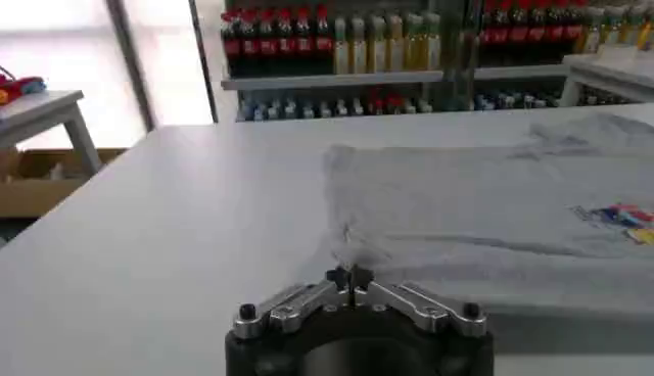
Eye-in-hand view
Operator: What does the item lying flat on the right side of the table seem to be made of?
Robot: It seems to be made of soft fabric.
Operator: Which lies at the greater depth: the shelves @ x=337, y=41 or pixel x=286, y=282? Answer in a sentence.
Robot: That would be the shelves @ x=337, y=41.
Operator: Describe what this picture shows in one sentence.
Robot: A robot gripper is at the edge of a piece of light grey cloth with a colourful print, lying on a white table, with shelves of bottled drinks in the background.
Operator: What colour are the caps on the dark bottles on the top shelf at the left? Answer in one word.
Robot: Red
